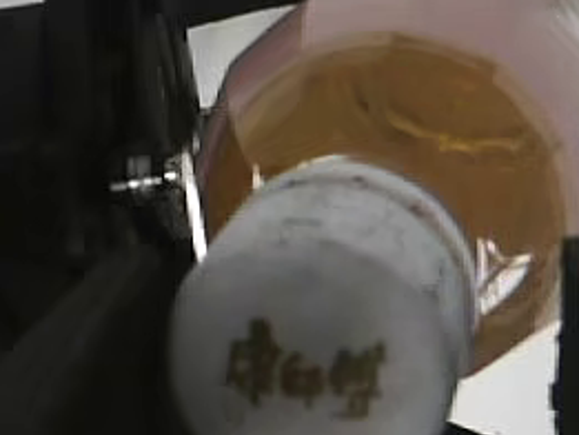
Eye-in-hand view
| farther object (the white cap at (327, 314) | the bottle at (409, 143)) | The bottle. |
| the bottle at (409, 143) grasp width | 0.050 m. |
